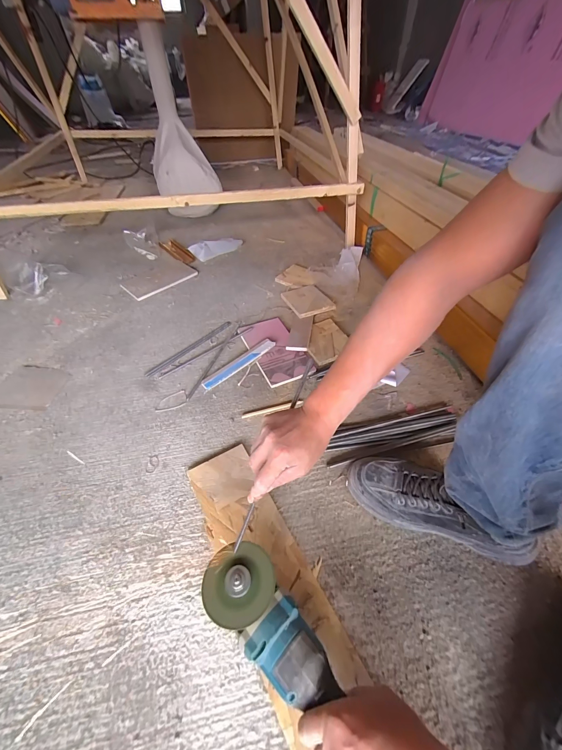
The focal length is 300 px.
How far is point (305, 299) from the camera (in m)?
0.852
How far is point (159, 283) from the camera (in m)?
0.975
